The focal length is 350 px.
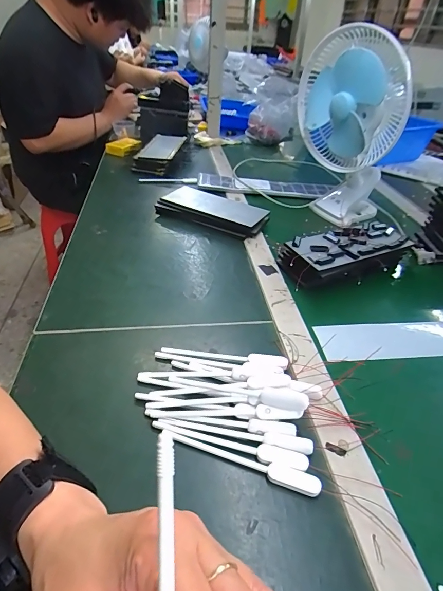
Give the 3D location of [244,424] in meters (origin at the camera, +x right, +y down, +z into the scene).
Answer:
(0.022, 0.123, 0.334)

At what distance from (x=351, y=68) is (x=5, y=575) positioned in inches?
29.15

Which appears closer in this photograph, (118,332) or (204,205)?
(118,332)

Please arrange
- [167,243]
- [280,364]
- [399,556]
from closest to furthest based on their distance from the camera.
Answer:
1. [399,556]
2. [280,364]
3. [167,243]

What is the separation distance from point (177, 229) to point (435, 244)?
0.459m

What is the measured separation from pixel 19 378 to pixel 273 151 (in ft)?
3.182

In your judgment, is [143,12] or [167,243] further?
[143,12]

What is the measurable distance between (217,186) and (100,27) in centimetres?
74.2

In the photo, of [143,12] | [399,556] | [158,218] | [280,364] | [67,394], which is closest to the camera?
[399,556]

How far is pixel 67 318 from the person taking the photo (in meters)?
0.441

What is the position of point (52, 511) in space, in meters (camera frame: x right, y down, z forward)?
(-0.093, 0.118, 0.191)

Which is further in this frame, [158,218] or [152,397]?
[158,218]

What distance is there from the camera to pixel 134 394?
355 mm

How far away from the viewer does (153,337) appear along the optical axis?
42.4cm

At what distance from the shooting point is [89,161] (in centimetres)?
118.4

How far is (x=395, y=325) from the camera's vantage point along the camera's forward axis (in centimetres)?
47.5

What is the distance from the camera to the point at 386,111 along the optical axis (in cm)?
56.6

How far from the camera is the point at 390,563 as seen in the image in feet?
0.848

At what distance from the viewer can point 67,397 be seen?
0.348 metres

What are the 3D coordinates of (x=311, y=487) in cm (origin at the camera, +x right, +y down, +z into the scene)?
(7.5, 16.0, 29.0)

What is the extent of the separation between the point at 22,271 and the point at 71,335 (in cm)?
143.2

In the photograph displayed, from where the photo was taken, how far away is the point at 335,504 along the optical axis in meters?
0.288

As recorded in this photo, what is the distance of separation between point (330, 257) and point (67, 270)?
0.388 m
